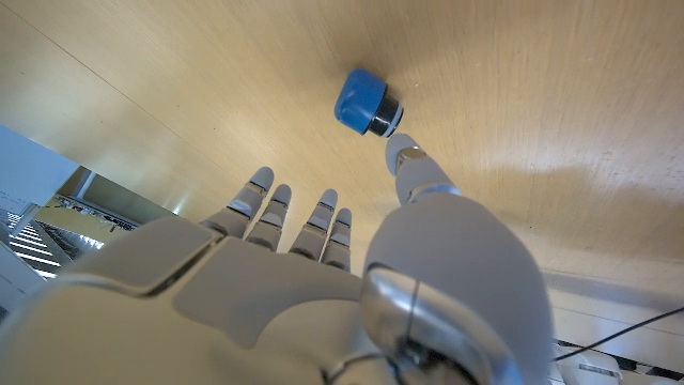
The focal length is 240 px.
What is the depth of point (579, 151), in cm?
20.1
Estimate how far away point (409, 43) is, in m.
0.171
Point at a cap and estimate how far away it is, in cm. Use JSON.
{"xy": [366, 103], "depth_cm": 18.6}
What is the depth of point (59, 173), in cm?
327.0
